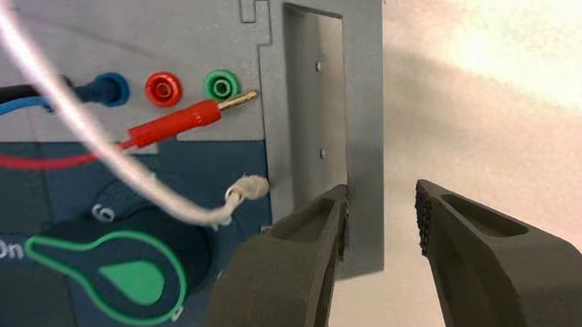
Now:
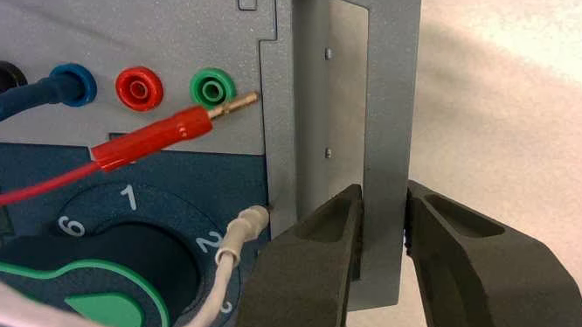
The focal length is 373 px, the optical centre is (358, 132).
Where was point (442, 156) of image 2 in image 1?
[428, 171]
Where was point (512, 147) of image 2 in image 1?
[496, 157]
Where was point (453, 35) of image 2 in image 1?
[426, 53]
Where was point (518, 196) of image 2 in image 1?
[508, 207]
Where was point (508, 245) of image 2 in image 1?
on the gripper
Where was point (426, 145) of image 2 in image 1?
[411, 161]
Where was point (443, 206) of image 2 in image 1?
on the gripper
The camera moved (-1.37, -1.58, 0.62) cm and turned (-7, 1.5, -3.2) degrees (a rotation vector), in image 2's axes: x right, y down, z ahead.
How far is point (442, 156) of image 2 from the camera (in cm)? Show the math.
Match in image 1: (428, 171)
Lens distortion: small
With the camera's turn undone = (428, 171) rotated by (7, -1.5, 3.2) degrees = (417, 129)
Parallax in y = 129 - 156 = -27 px
Pixels from centre = 129 - 132 = -3 px
Depth = (focal length * move down - pixels from centre * move ahead) / parallax = (373 * (-1.58) - (-3) * 0.62) / (-27) = (-589.34 - (-1.86)) / (-27) = -587.48 / (-27) = 21.8 cm
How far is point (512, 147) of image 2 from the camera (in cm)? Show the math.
Match in image 1: (496, 157)
Lens distortion: small
With the camera's turn undone = (496, 157) rotated by (7, -1.5, 3.2) degrees = (484, 119)
Parallax in x = 484 - 512 = -28 px
Pixels from centre = 484 - 358 = 126 px
Depth = (focal length * move right - pixels from centre * move ahead) / parallax = (373 * (-1.37) - 126 * 0.62) / (-28) = (-511.01 - 78.12) / (-28) = -589.13 / (-28) = 21.0 cm
